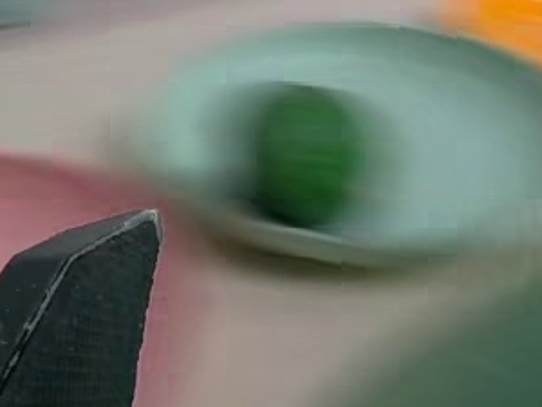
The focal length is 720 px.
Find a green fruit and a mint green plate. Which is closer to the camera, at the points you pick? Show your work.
Green fruit: pixel (308, 129), depth ~ 24.1 cm
Mint green plate: pixel (476, 156), depth ~ 31.4 cm
Depths: 24.1 < 31.4
Answer: green fruit
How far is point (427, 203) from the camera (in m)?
0.284
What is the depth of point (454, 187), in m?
0.294
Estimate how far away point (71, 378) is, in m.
0.071
